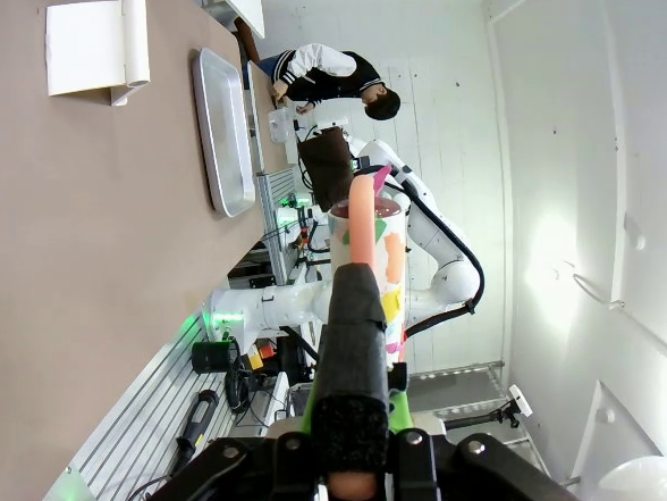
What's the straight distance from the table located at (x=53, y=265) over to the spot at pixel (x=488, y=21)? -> roughly 166.9 inches
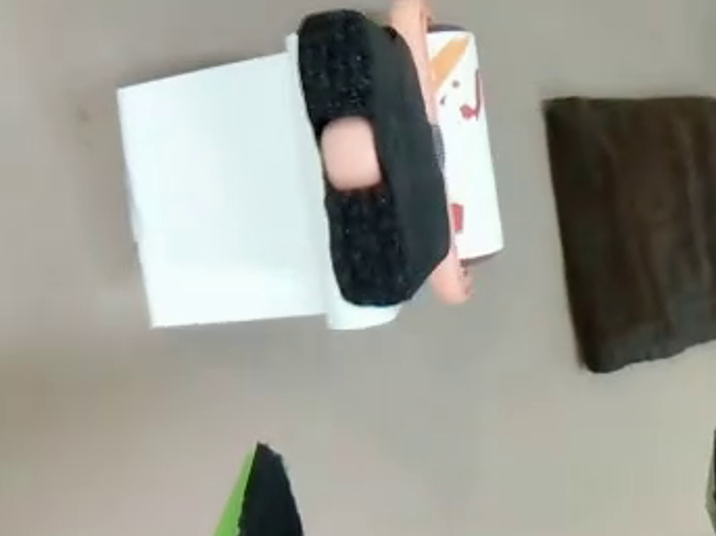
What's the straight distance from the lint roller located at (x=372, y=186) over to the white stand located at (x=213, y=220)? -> roughly 4.6 inches
